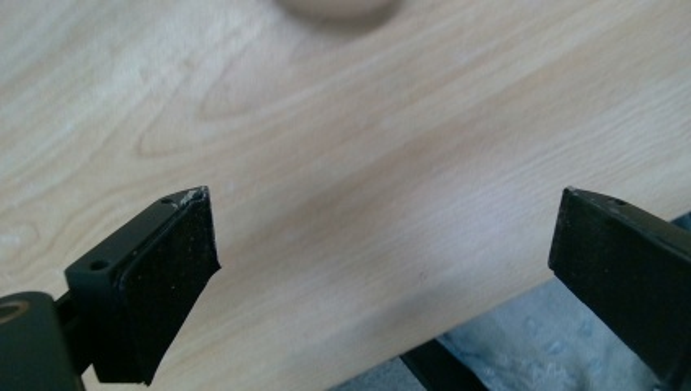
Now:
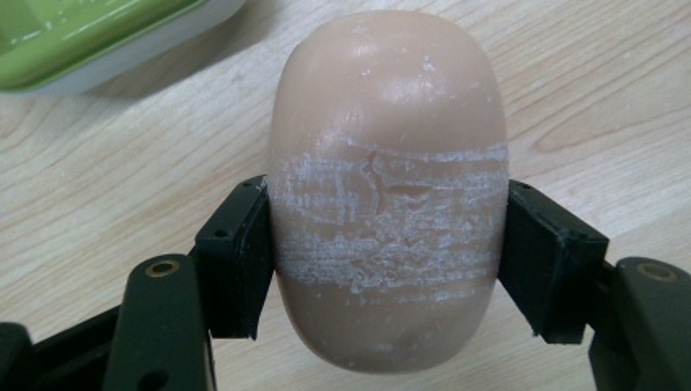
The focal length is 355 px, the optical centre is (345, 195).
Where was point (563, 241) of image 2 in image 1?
on the gripper
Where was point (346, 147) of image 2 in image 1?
out of view
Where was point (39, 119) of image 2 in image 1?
out of view
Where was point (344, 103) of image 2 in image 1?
out of view
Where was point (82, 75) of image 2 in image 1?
out of view
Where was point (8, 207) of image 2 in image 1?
out of view
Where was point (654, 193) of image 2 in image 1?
[558, 22]
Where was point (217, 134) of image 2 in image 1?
out of view
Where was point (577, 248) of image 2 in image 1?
on the gripper
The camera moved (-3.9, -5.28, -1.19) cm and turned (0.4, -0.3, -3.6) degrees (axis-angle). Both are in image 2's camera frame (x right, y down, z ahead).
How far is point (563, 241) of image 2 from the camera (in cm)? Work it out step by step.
In image 1: it moves with the camera, so can't triangulate
Depth by eye ≈ 6.4 cm
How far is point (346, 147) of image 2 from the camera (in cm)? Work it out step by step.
In image 1: out of view, so can't triangulate
Depth by eye ≈ 6.5 cm
